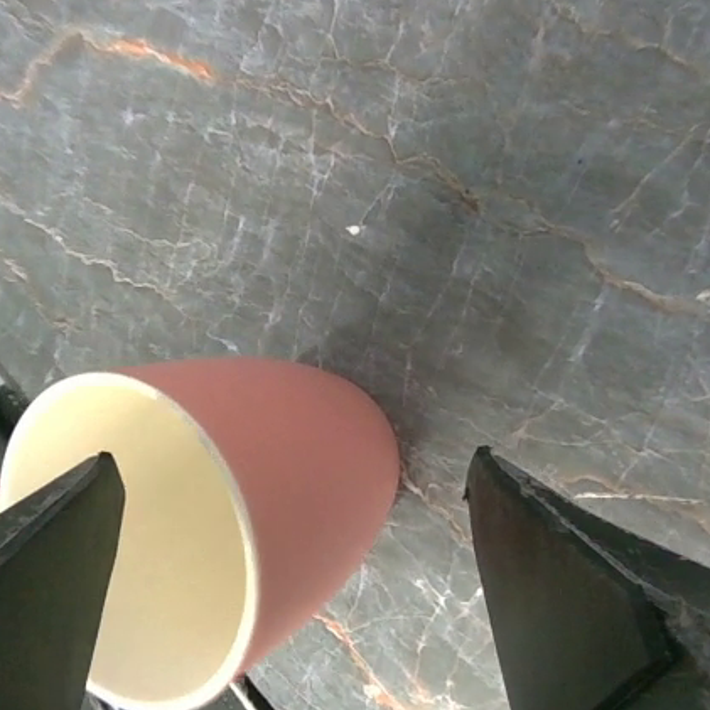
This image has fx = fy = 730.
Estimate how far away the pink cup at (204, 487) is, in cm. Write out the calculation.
Real size ≈ 7.1 cm
Opposite edges: (145, 366), (281, 643)
Size in pixels = √((281 - 145)² + (643 - 366)²) = 309 px
Distance = focal length · real size / size in pixels = 730 · 7.1 / 309 = 16.8 cm
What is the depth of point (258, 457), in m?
0.160
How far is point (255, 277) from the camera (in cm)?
26.2
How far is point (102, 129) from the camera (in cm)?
29.0
